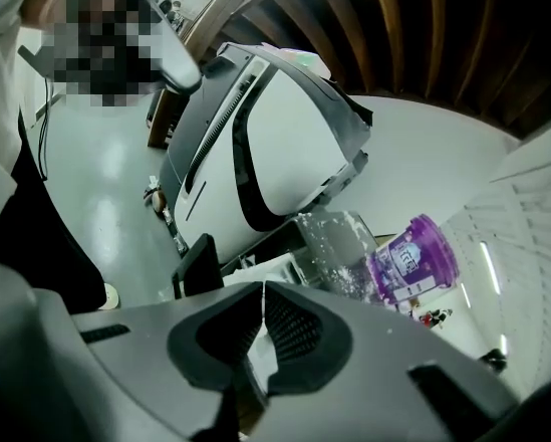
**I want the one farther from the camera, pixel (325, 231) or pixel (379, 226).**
Pixel (379, 226)

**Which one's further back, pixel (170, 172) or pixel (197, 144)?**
Pixel (170, 172)

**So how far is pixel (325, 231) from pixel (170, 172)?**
Roughly 740 mm

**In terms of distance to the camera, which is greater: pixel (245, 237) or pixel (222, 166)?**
Pixel (245, 237)

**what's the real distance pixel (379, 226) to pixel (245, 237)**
Roughly 1289 mm

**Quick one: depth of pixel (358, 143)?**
Roughly 416 mm

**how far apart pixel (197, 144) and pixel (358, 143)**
Roughly 558 mm

